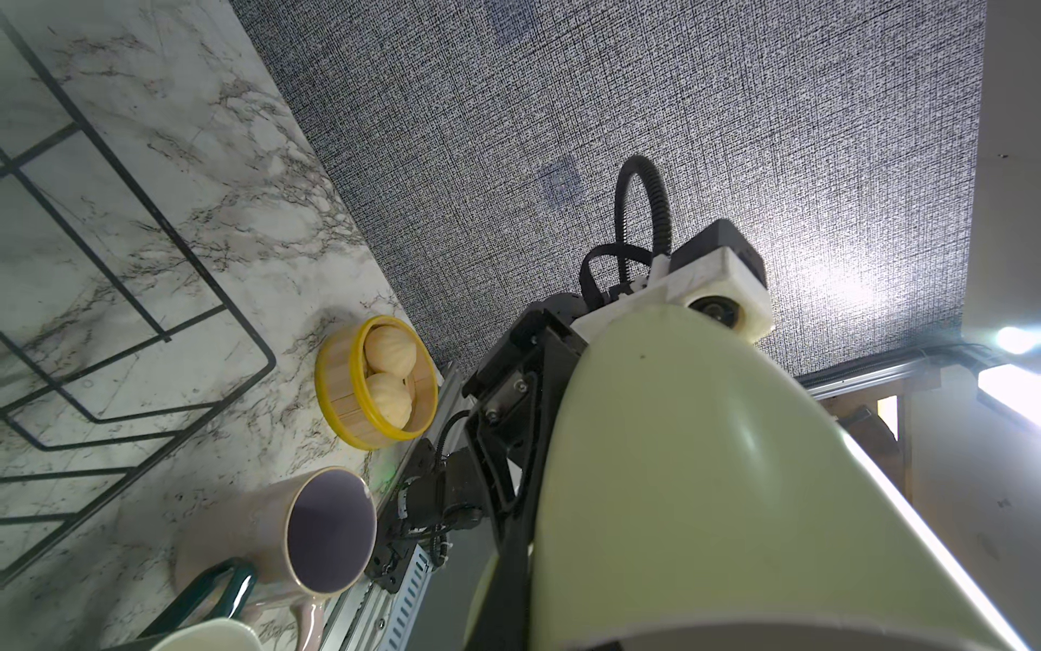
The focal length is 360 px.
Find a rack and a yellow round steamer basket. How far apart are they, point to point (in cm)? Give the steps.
Rack: at (153, 340), depth ≈ 29.8 cm
Yellow round steamer basket: at (352, 414), depth ≈ 42.7 cm
Difference across the image ≈ 13.1 cm
Depth difference = 42.7 - 29.8 = 12.9 cm
Straight-line distance = √(difference across the image² + depth difference²) = √(13.1² + 12.9²) = 18.4 cm
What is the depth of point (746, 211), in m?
0.600
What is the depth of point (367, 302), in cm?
56.0
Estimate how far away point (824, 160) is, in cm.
56.0
